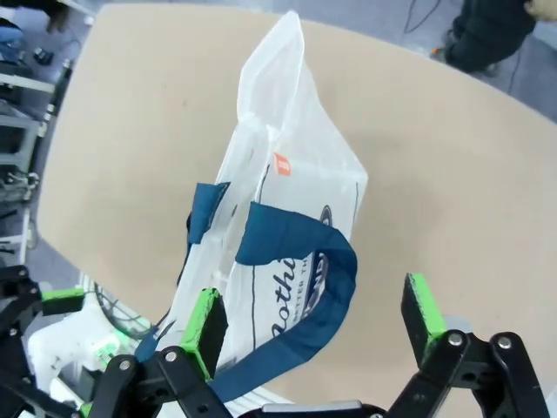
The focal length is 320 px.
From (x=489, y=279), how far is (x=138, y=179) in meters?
0.605

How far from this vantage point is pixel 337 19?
1352mm

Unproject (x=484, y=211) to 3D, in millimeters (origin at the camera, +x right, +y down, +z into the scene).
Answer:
(298, -7, 403)

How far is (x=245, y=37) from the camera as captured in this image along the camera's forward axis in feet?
1.607

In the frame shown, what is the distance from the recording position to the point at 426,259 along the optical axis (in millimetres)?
422

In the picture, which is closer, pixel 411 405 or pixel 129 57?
pixel 411 405

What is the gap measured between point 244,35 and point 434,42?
3.974ft

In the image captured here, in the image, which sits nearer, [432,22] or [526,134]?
[526,134]

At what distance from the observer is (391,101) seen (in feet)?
1.421

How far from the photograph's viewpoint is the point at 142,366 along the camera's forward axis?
0.099 m

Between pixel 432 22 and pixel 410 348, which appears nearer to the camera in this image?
pixel 410 348

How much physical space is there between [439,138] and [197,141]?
38.0 centimetres

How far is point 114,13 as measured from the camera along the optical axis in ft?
1.837

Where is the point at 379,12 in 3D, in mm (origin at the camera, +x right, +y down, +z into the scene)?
(485, -1016, 1304)

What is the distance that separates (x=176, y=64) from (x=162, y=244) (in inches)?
12.98

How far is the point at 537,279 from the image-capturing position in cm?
38.0

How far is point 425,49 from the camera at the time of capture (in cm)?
125.1
